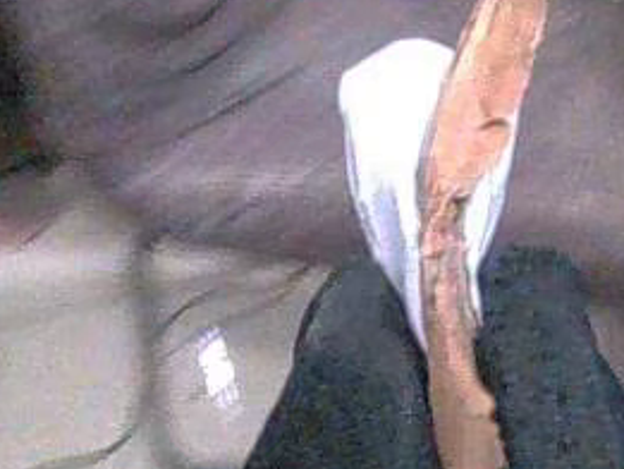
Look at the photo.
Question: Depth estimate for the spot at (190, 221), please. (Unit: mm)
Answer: 723 millimeters

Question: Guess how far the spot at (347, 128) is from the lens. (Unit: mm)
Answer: 102 millimeters

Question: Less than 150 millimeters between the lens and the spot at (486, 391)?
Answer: Yes

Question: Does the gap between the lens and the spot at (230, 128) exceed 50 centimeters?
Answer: Yes

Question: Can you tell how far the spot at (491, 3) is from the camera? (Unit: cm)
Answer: 9.1 centimeters

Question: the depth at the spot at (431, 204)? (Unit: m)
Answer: 0.085 meters

